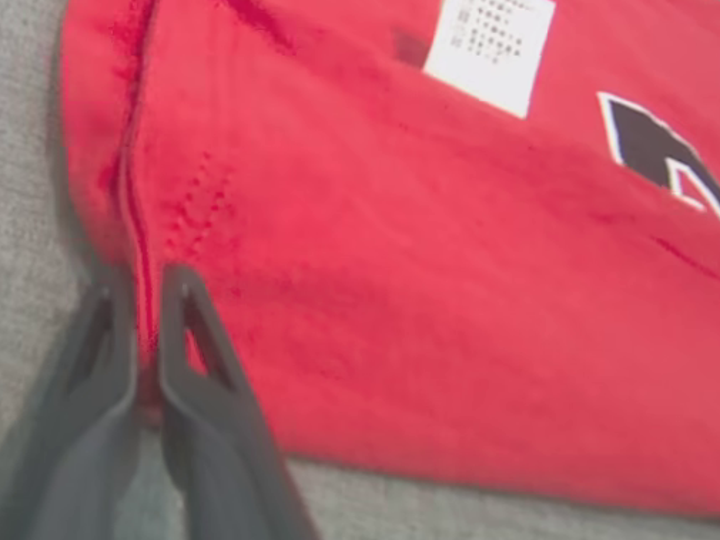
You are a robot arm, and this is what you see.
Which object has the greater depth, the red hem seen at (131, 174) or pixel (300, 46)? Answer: pixel (300, 46)
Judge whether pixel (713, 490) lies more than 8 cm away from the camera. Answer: yes
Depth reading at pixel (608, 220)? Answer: ~17.0 cm
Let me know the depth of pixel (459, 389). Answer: ~12.7 cm
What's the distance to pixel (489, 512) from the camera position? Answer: ~13.3 cm
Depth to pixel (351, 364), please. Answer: ~11.9 cm
